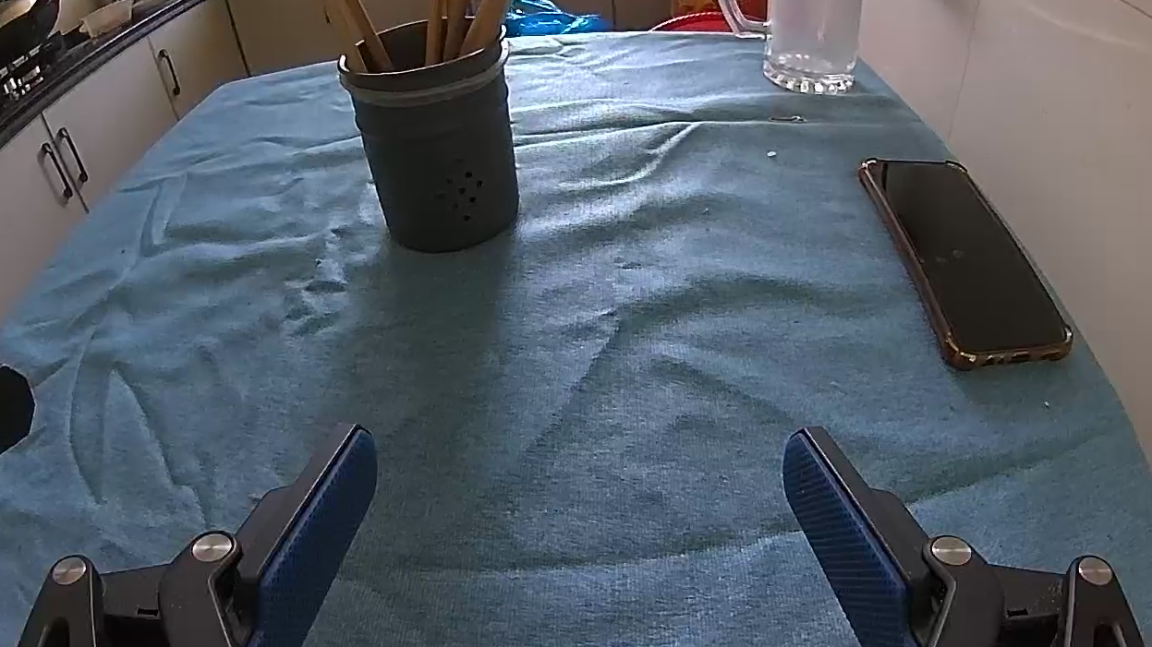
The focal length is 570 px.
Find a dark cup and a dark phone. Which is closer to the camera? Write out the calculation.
Dark cup: pixel (438, 129), depth ≈ 24.0 cm
Dark phone: pixel (992, 313), depth ≈ 21.6 cm
Compare the depths: 21.6 < 24.0
Answer: dark phone
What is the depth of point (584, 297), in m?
0.256
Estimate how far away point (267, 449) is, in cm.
19.9
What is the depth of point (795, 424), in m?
0.197
